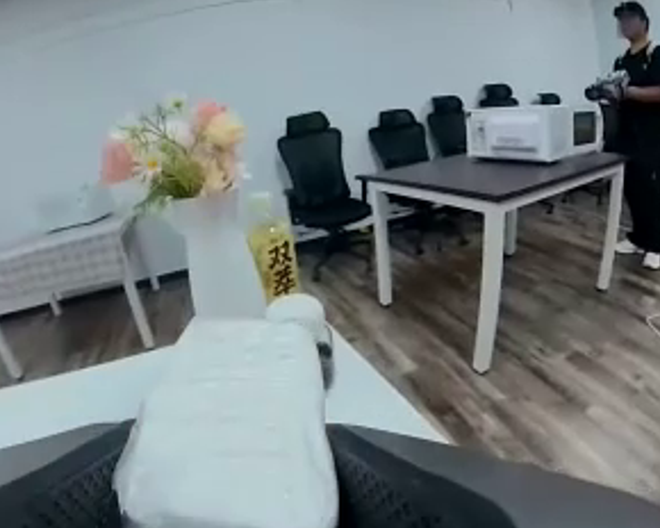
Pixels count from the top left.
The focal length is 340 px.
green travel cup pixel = not in the image
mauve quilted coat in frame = false
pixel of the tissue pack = (x=231, y=479)
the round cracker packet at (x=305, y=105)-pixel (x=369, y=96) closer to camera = not in frame
